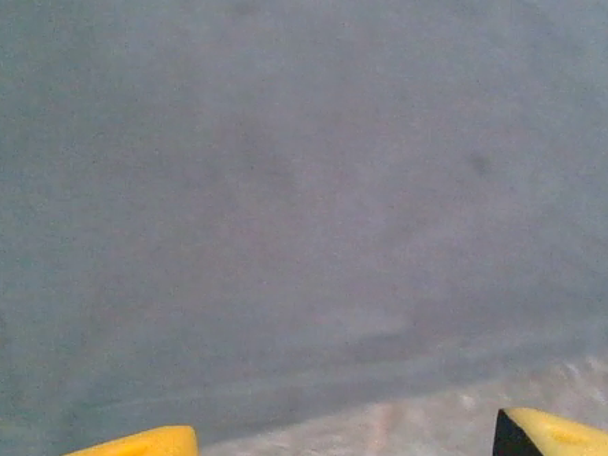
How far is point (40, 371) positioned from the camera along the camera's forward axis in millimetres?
238

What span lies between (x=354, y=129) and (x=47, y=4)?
15.5 centimetres

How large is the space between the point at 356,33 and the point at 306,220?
0.10 metres

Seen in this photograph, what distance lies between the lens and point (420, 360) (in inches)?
10.82

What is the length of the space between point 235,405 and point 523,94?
9.14 inches

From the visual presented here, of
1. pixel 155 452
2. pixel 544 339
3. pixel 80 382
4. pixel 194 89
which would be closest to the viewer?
pixel 155 452

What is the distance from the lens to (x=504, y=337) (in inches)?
11.27

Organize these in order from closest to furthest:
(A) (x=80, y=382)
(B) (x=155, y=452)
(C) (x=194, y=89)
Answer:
(B) (x=155, y=452) < (A) (x=80, y=382) < (C) (x=194, y=89)

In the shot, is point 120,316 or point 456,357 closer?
point 120,316

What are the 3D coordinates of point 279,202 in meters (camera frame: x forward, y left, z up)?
(0.268, 0.012, 0.012)

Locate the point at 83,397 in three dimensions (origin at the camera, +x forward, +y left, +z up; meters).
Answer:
(0.240, 0.096, -0.074)

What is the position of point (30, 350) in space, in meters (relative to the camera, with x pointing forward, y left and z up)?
(0.238, 0.117, -0.053)

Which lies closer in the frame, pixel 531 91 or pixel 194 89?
pixel 194 89

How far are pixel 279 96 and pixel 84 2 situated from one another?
100 mm

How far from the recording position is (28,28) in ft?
0.83

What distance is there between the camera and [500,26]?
30.7 centimetres

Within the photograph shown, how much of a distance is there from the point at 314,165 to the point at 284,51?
0.06 m

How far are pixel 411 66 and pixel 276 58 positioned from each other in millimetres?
74

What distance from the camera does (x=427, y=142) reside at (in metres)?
0.29

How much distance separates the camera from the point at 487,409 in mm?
280

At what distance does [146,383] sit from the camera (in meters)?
0.25

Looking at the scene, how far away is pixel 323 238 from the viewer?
27.1 cm

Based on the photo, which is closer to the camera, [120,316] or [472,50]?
[120,316]
